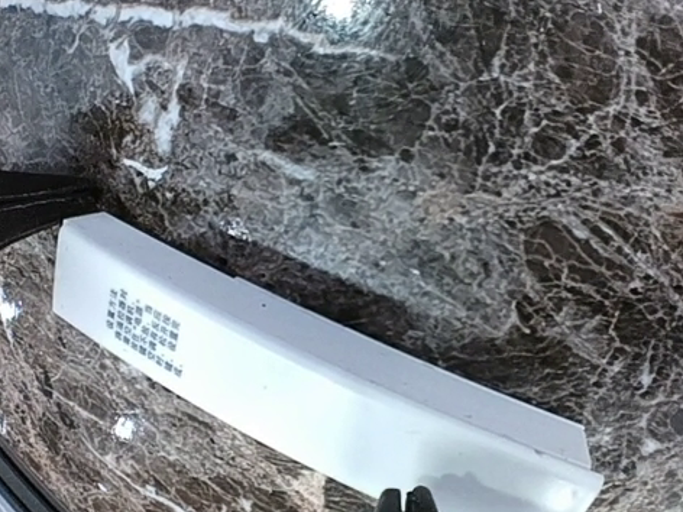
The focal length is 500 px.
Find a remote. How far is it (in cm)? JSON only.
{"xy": [316, 385], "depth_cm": 10.3}
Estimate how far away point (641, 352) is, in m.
0.112
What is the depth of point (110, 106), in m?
0.132
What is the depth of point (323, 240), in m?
0.124
